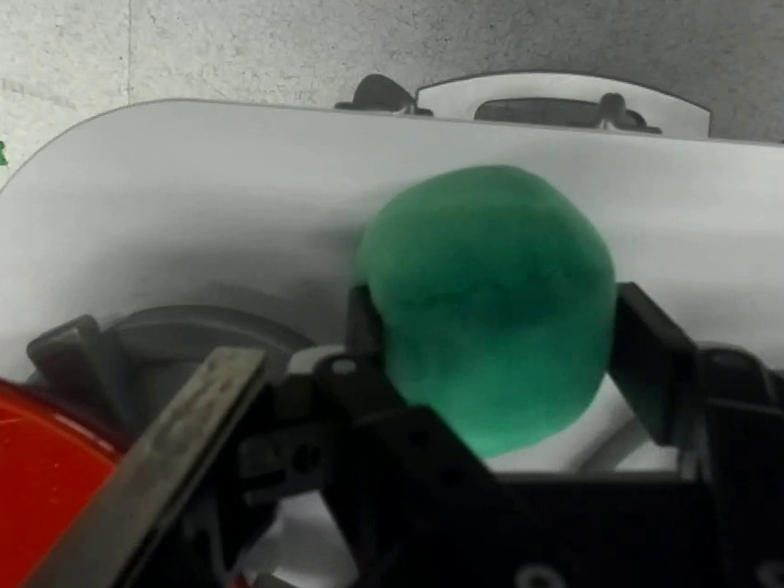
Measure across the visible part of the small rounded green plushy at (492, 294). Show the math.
Physical span ~ 6.7 cm
Opposite edges: (451, 171), (541, 440)
Span in pixels = sqrt((541 - 451)**2 + (440 - 171)**2) = 284 px
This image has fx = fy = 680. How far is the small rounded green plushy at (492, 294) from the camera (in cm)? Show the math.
Depth = focal length * physical span / span in pixels = 680 * 6.7 / 284 = 16.0 cm
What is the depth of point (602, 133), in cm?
16.9
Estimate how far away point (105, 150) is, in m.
0.187
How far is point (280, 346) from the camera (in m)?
0.179
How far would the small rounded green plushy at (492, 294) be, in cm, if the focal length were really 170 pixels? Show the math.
Depth = focal length * physical span / span in pixels = 170 * 6.7 / 284 = 4.0 cm
